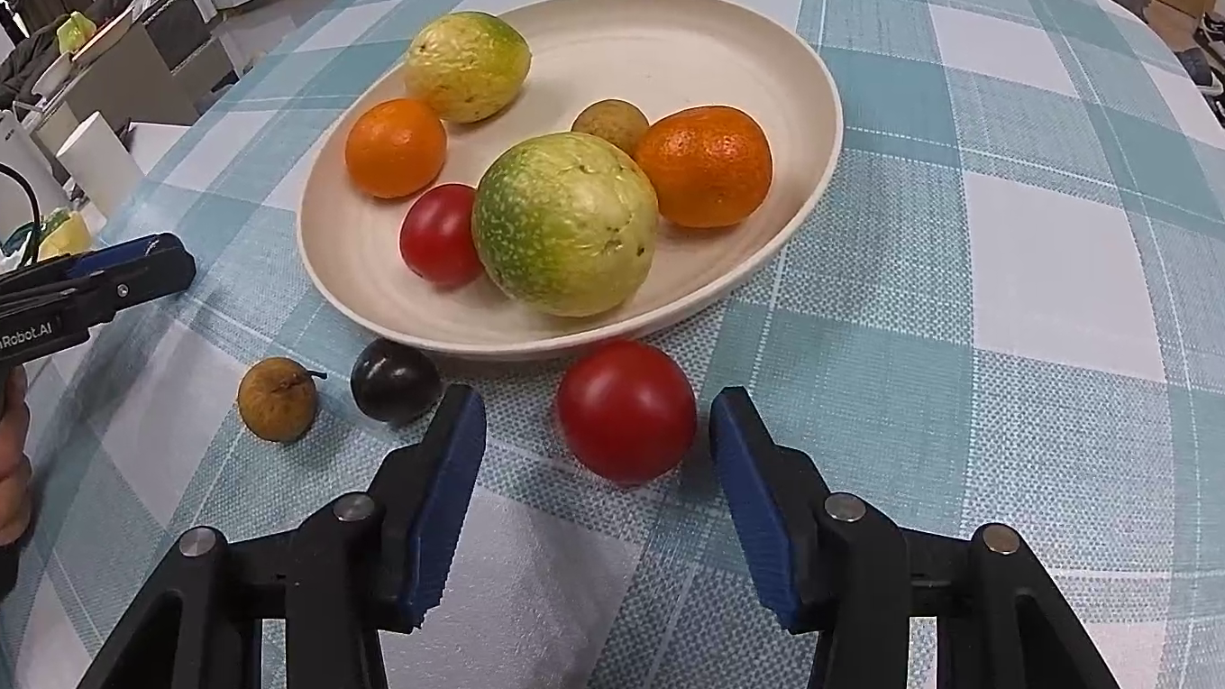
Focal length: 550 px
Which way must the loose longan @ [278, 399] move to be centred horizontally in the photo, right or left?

right

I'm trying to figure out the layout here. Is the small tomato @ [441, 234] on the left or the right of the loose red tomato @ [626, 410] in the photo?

left

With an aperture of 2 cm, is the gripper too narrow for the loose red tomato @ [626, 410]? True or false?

True.

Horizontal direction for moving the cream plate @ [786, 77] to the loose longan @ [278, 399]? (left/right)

left

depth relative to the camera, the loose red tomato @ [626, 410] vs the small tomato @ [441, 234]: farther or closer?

closer

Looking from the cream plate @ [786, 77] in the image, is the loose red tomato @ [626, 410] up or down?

down

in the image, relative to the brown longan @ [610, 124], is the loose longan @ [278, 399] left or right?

left

